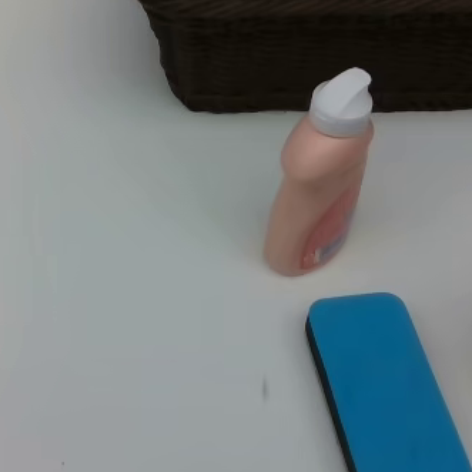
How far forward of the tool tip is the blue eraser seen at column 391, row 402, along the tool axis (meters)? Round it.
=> Something like 0.24 m.
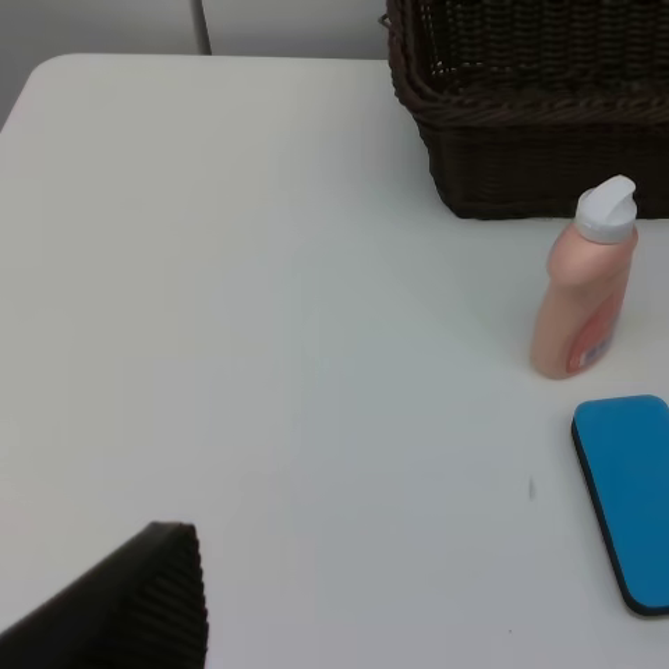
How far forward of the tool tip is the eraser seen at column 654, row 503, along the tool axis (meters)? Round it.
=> Something like 0.25 m.
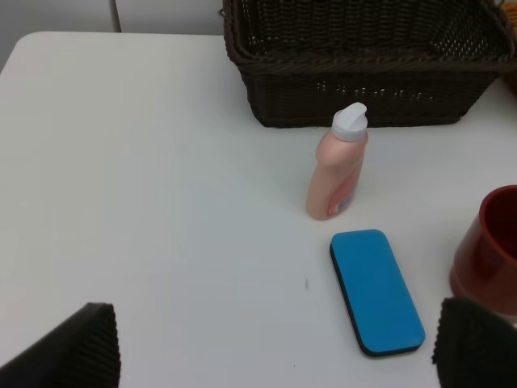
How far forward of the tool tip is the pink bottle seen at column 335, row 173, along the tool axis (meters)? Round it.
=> Something like 0.29 m.
